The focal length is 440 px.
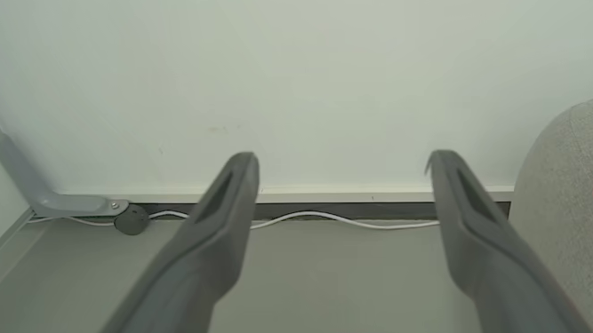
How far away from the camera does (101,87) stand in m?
0.69

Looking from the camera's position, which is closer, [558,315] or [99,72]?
[558,315]

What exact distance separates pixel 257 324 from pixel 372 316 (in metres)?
0.16

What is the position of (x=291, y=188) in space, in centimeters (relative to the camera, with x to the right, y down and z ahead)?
(-0.7, 3.6, 73.5)

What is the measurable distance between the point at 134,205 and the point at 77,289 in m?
0.16

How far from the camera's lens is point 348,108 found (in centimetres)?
62.1

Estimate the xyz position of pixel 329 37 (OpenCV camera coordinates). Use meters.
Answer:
(0.043, -0.169, 0.562)

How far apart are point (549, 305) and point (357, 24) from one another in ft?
1.70

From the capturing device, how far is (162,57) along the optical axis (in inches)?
24.89

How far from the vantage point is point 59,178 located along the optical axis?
0.83 m

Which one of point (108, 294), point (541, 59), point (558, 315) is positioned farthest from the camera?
point (108, 294)

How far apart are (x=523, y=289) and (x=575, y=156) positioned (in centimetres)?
34.4

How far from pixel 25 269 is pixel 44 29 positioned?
0.41m

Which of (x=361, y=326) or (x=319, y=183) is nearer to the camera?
(x=361, y=326)

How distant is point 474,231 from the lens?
8.3 cm

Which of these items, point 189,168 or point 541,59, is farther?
point 189,168

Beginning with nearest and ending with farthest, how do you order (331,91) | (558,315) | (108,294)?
(558,315) < (331,91) < (108,294)

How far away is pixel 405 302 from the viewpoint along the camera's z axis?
59.5cm

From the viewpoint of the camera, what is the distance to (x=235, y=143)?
27.53 inches

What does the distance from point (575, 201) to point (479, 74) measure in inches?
10.44

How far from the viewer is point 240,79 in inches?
24.74

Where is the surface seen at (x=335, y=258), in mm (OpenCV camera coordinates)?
(60, 139, 677)

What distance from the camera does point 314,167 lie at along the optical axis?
0.70m
